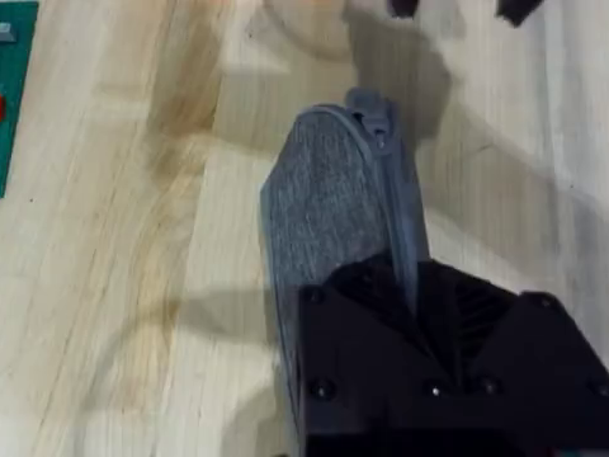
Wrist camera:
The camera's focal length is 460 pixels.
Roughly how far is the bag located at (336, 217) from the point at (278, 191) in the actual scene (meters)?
Around 0.038 meters, point to point.
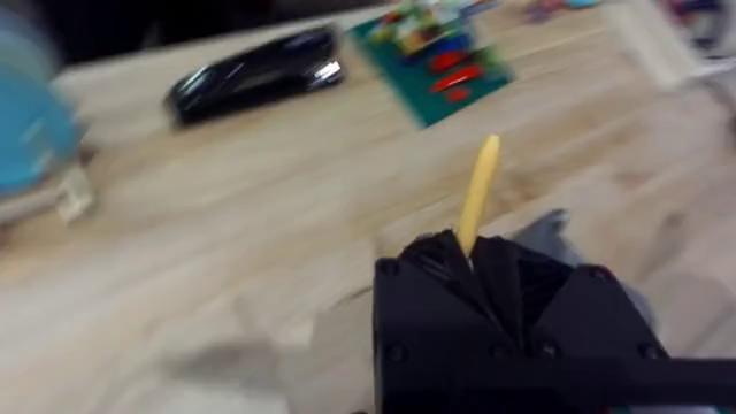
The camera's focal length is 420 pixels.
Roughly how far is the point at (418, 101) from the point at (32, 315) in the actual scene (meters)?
Around 0.414 meters, point to point.
